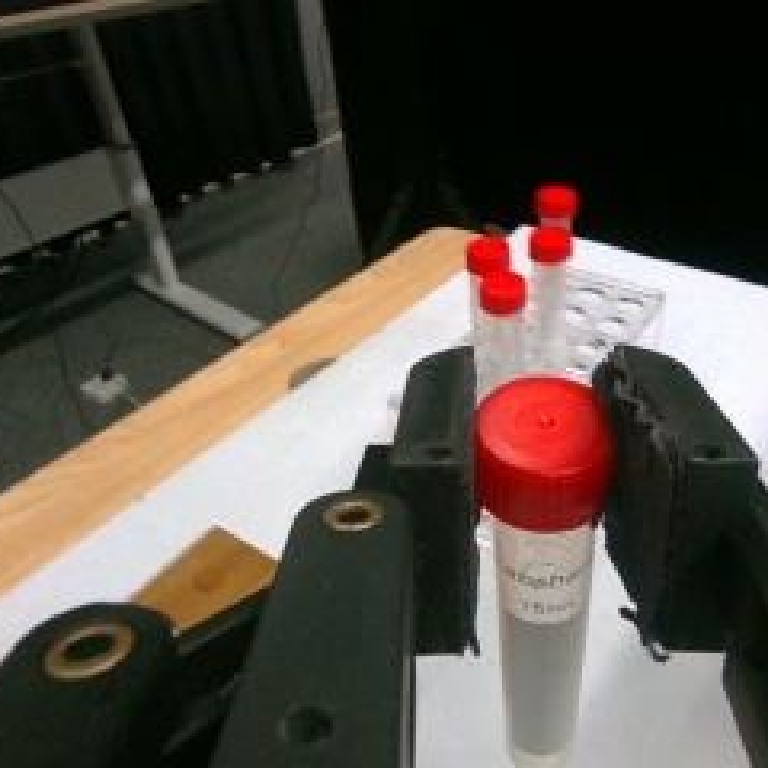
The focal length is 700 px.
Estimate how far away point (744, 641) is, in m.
0.070
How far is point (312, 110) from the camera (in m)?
2.543
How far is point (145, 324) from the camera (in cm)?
169.5
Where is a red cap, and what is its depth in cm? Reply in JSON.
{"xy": [545, 443], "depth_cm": 8.2}
